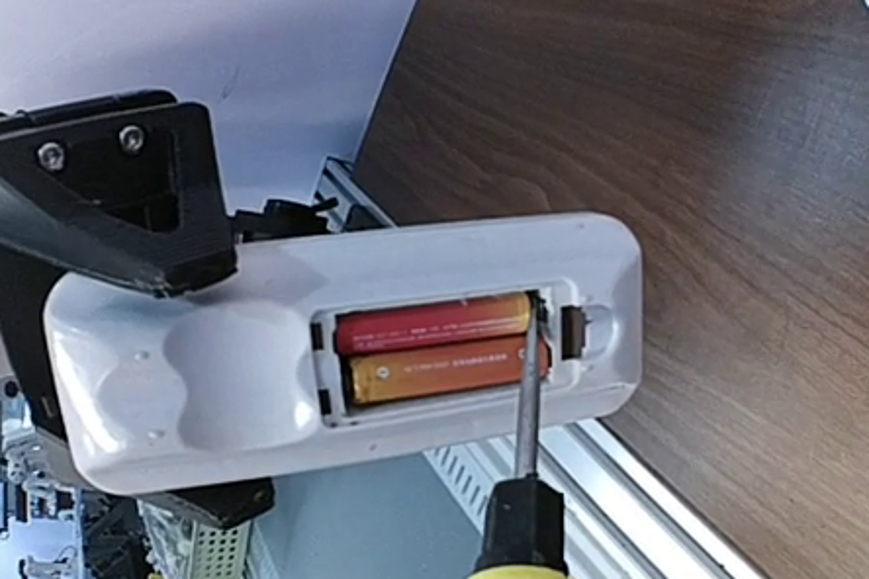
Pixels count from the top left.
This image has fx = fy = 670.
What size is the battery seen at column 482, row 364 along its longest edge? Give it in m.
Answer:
about 0.036 metres
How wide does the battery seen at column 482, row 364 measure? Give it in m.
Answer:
about 0.010 metres
